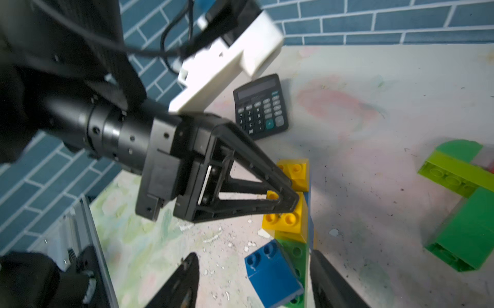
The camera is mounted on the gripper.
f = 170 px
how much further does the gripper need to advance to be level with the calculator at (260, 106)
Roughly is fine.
Roughly 35 cm.
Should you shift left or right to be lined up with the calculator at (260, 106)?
Right.
